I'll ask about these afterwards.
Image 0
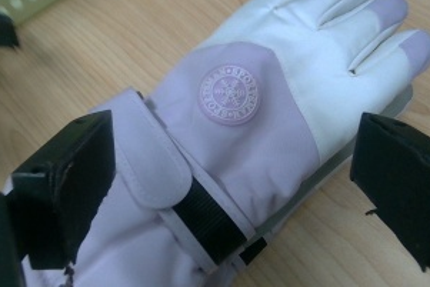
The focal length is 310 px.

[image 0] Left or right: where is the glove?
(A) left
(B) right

(B) right

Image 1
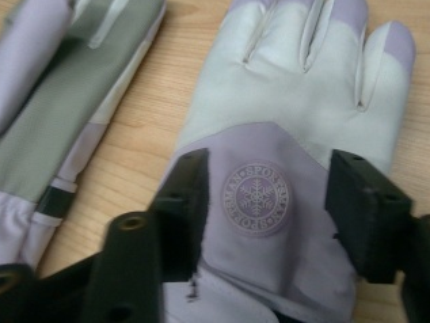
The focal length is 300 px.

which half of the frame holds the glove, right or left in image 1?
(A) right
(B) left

(B) left

